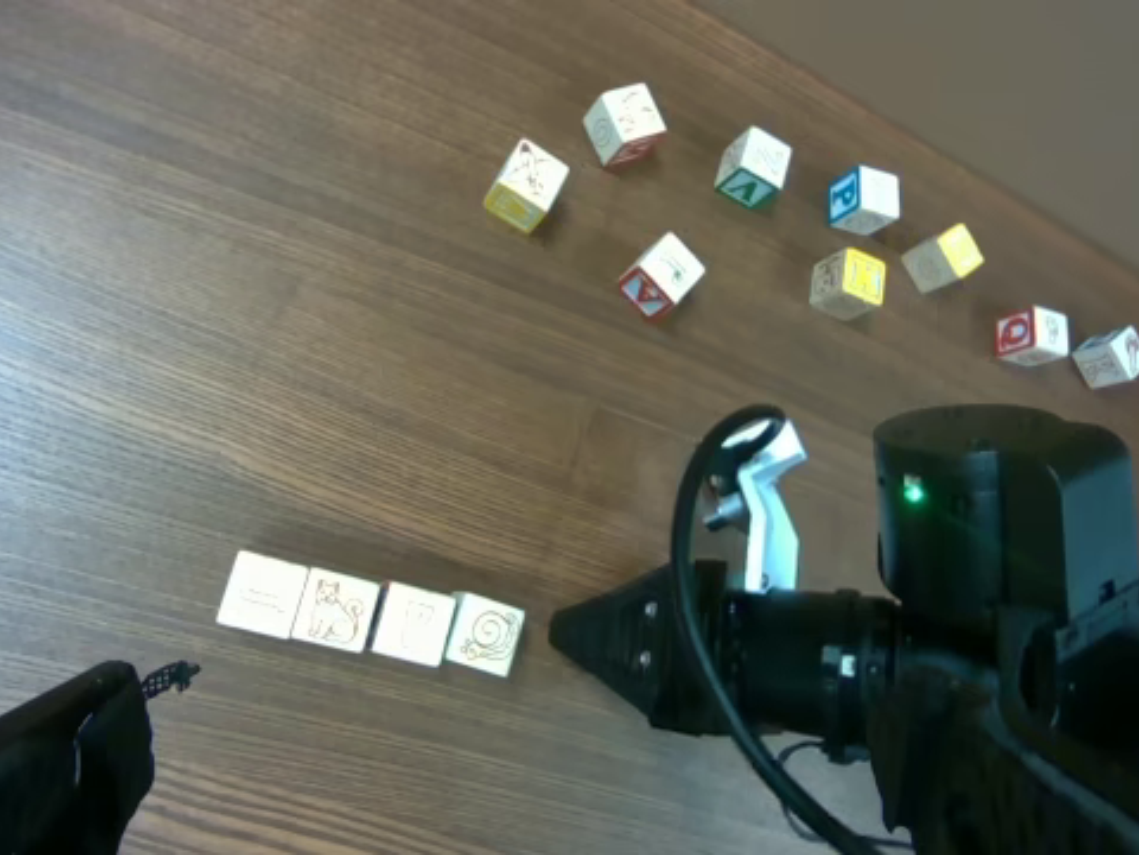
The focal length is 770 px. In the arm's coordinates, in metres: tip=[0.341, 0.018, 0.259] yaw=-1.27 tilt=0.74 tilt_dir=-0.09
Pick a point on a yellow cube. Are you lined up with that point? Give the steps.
Yellow cube: pixel (848, 276)
Where the gripper would land, going straight down: (334, 628)
Gap right in the picture ≈ 0.283 m
Gap up in the picture ≈ 0.199 m
Picture right, in the arm's axes = (cos(yaw), sin(yaw)) = (cos(-1.27), sin(-1.27)) = (0.296, -0.955)
Picture up, in the arm's axes = (-sin(yaw), cos(yaw)) = (0.955, 0.296)
Move = gap right × picture right + gap up × picture up = 0.283 × (0.296, -0.955) + 0.199 × (0.955, 0.296) = (0.274, -0.211) m
New position = tip + move = (0.341, 0.018) + (0.274, -0.211) = (0.615, -0.193) m
Length of the move = √(0.274² + (-0.211)²) = 0.346 m
Lined up (within 0.02 m)? 0.346 ≥ 0.02, so no
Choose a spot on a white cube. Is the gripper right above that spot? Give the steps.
White cube: pixel (622, 119)
Where the gripper would land, going straight down: (334, 628)
Gap right in the picture ≈ 0.136 m
Gap up in the picture ≈ 0.267 m
Picture right, in the arm's axes = (cos(yaw), sin(yaw)) = (cos(-1.27), sin(-1.27)) = (0.296, -0.955)
Picture up, in the arm's axes = (-sin(yaw), cos(yaw)) = (0.955, 0.296)
Move = gap right × picture right + gap up × picture up = 0.136 × (0.296, -0.955) + 0.267 × (0.955, 0.296) = (0.295, -0.051) m
New position = tip + move = (0.341, 0.018) + (0.295, -0.051) = (0.636, -0.033) m
Length of the move = √(0.295² + (-0.051)²) = 0.299 m
Lined up (within 0.02 m)? 0.299 ≥ 0.02, so no
